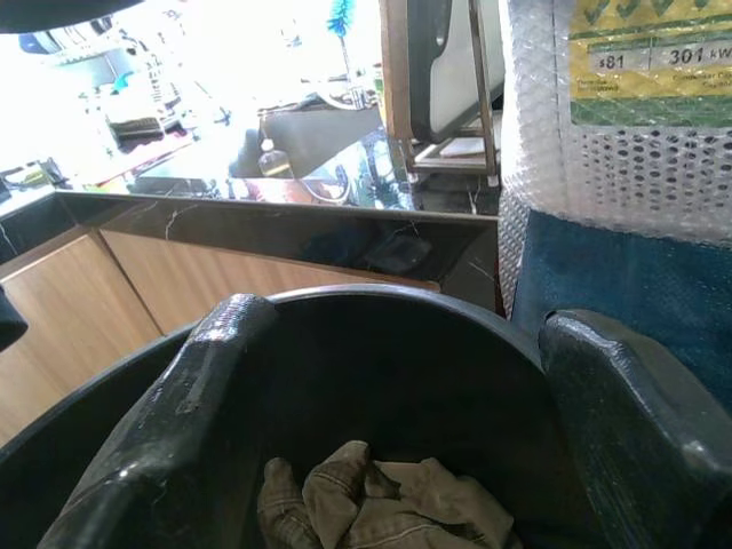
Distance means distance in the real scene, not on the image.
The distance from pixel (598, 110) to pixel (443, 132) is 25.6 centimeters.
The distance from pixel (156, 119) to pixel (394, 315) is 134.9 centimeters.
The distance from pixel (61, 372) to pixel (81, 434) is 112.0 centimeters.
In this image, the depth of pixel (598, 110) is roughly 23.3 centimeters.
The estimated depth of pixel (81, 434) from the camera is 24.5 centimeters.
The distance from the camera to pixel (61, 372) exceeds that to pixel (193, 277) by 24.3 centimeters.
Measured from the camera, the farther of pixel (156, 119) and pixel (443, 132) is pixel (156, 119).
